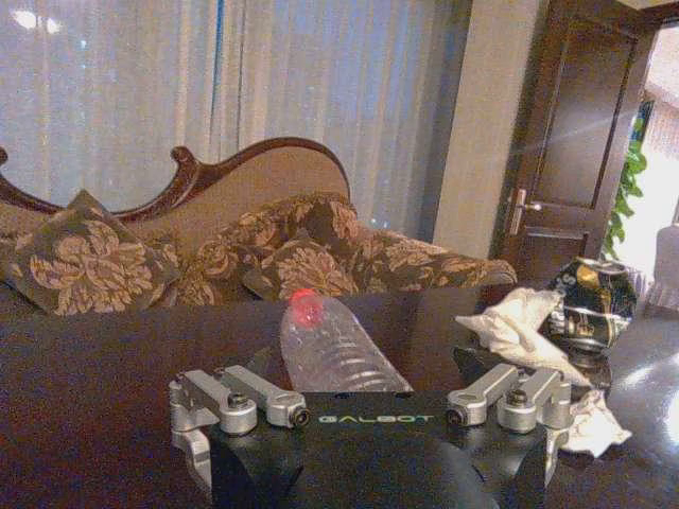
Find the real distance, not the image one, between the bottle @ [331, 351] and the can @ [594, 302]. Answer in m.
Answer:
approximately 0.38 m
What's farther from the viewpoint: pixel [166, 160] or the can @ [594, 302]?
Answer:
pixel [166, 160]
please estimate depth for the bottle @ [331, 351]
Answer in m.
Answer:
approximately 0.27 m
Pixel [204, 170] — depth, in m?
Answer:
approximately 1.68 m
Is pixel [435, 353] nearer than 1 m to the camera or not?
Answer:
yes
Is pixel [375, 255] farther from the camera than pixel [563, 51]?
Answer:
no
